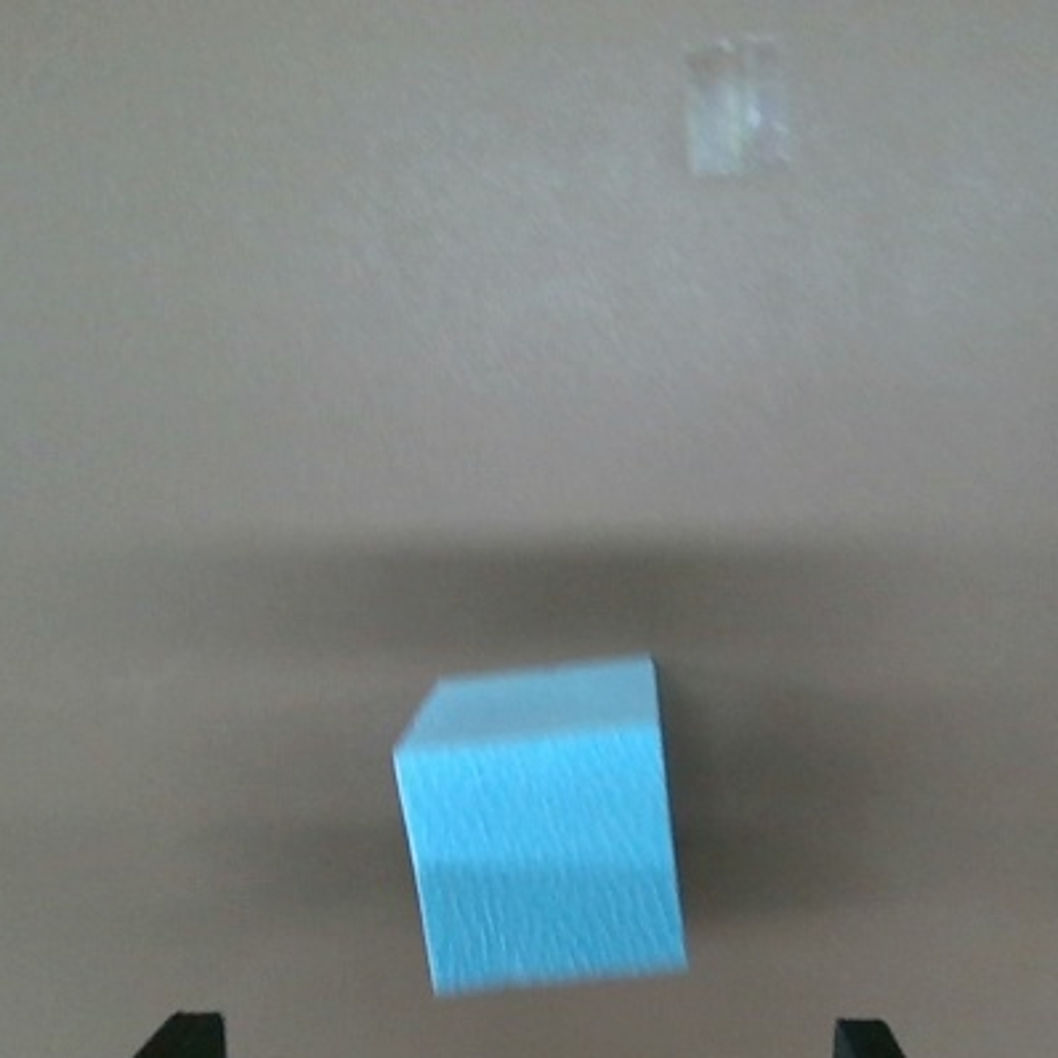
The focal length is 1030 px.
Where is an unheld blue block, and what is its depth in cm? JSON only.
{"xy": [527, 772], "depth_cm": 22.7}
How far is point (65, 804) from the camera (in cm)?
30.1
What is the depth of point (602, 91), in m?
0.25
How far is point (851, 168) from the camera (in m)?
0.25
